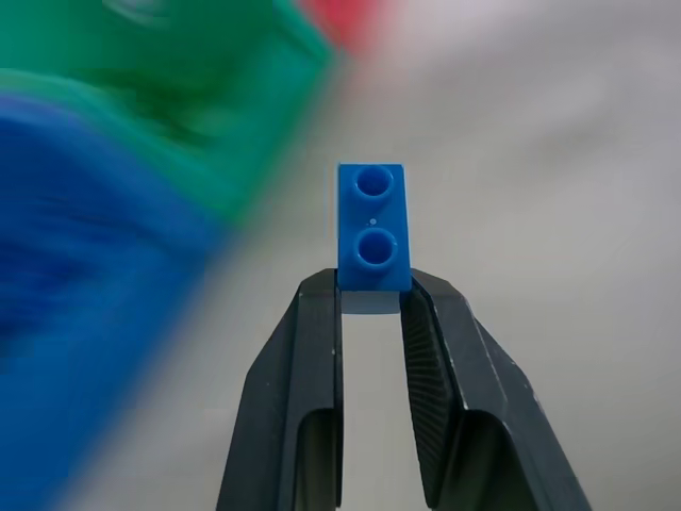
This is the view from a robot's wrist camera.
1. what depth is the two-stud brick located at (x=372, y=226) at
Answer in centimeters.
9.0cm
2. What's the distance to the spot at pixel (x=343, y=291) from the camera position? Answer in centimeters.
8.5cm
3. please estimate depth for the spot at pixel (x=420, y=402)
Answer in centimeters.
7.2cm
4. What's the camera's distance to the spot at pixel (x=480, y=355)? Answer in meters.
0.065m
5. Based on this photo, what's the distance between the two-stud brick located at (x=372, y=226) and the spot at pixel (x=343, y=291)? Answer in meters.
0.016m
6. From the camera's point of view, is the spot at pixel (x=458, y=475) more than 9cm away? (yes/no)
No
